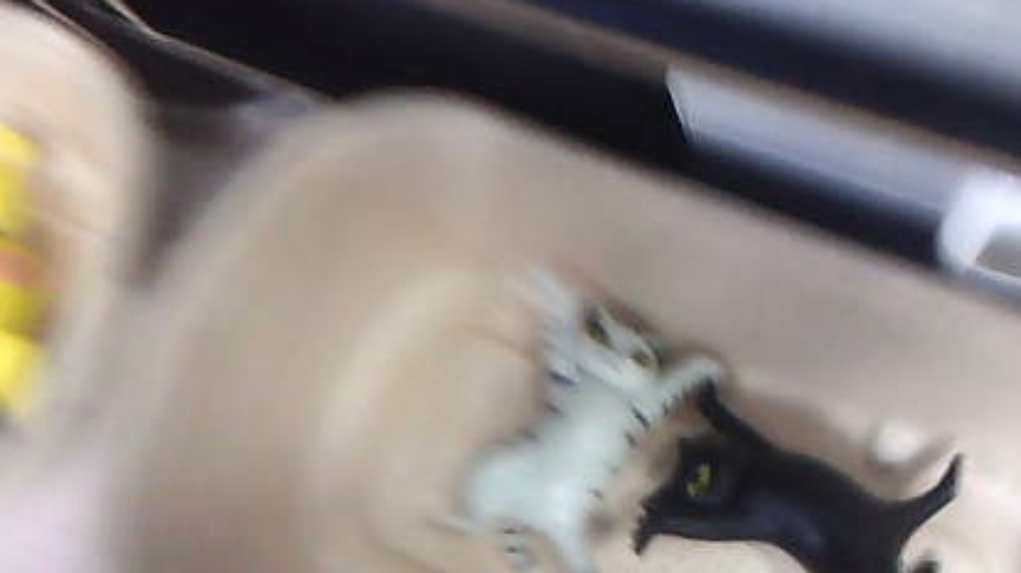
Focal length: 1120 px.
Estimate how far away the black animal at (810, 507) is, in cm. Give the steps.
Real span: about 4.7 cm
Opposite edges: (671, 470), (914, 535)
Span in pixels = sqrt((914 - 671)^2 + (535 - 470)^2) = 252 px
Depth = focal length * real span / span in pixels = 1120 * 4.7 / 252 = 20.9 cm
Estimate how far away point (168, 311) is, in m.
0.210
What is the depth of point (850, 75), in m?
0.128
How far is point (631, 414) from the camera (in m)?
0.229
